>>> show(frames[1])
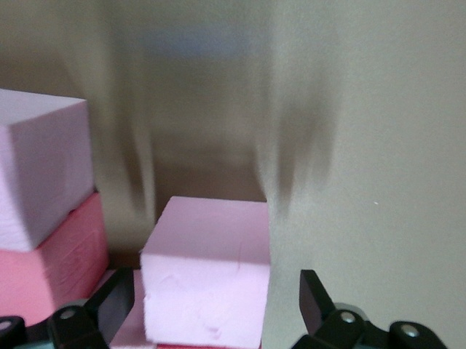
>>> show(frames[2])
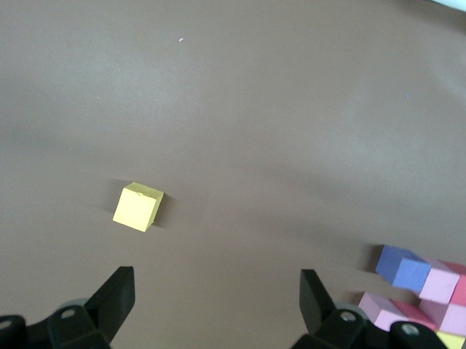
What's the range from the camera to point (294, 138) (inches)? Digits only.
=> 20.7
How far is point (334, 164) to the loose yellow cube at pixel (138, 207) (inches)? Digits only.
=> 14.5
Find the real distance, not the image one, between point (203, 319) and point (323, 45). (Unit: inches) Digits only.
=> 23.0
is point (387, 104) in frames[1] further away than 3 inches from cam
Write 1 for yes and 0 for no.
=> 1
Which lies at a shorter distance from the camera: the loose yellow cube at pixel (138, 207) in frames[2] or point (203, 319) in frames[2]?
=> loose yellow cube at pixel (138, 207) in frames[2]
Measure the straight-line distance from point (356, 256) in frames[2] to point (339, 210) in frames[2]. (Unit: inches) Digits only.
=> 4.2
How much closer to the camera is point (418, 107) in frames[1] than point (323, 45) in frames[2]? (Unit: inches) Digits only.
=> 13.5
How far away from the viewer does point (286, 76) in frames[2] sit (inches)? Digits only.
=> 20.0
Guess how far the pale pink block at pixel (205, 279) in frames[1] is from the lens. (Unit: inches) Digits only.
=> 5.1
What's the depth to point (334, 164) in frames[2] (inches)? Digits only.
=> 21.2
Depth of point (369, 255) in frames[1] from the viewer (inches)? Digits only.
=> 7.7
